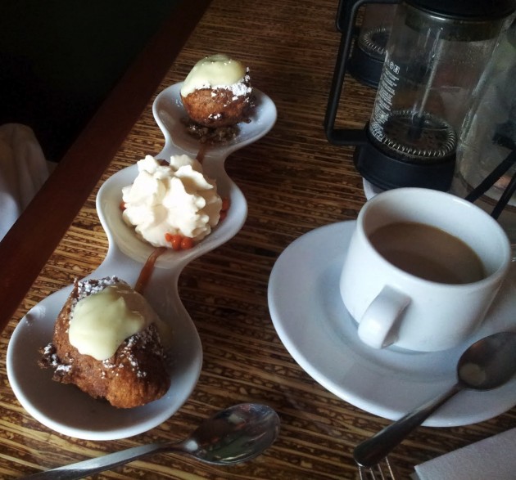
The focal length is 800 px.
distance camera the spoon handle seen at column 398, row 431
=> Roughly 16.2 inches.
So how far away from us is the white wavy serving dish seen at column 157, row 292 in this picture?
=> Estimated at 19.0 inches.
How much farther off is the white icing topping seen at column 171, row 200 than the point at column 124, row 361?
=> 4.0 inches.
